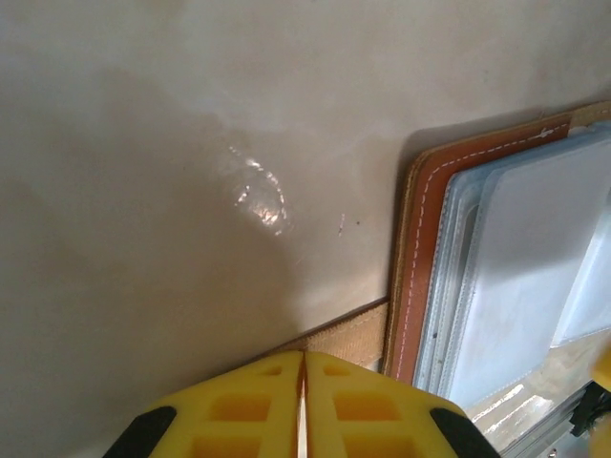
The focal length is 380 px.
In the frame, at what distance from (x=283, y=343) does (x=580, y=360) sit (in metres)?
0.258

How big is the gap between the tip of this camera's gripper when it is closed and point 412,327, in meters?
0.033

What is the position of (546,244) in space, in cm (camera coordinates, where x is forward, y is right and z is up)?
(11.0, 7.3, -0.4)

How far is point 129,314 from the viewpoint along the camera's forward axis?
64mm

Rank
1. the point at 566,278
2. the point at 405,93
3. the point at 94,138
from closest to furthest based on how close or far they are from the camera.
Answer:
the point at 94,138 → the point at 405,93 → the point at 566,278

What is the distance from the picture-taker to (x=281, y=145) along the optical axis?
2.55 inches

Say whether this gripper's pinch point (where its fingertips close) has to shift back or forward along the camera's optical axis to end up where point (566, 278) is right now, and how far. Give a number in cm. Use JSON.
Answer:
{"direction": "forward", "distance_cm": 3.5}

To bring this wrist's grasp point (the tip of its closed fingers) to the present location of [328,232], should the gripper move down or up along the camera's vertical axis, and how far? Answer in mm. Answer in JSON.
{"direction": "up", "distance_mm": 34}

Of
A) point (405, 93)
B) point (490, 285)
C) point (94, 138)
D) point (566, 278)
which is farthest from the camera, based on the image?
point (566, 278)

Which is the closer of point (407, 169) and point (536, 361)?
point (407, 169)

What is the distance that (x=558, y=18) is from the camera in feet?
0.283

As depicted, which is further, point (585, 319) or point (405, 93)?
point (585, 319)

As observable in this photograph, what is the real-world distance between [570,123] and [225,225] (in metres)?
0.100

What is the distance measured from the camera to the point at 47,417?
0.065m

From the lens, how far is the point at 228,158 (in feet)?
0.200

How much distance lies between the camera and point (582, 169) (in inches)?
4.04

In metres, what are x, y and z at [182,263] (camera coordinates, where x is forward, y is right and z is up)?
(0.065, -0.020, -0.005)

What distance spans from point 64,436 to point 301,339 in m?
0.050

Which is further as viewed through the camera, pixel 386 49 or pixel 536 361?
pixel 536 361

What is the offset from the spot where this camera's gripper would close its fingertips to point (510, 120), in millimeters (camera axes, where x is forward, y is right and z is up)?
(0, 52, 62)

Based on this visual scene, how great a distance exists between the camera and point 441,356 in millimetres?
112

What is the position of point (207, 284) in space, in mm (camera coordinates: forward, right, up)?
(70, -17, -10)

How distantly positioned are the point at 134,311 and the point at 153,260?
1.0 centimetres

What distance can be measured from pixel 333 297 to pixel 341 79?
4.9 centimetres

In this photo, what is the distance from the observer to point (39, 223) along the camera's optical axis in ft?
0.168

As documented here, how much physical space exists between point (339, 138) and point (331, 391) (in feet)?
0.155

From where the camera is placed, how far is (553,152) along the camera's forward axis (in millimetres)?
95
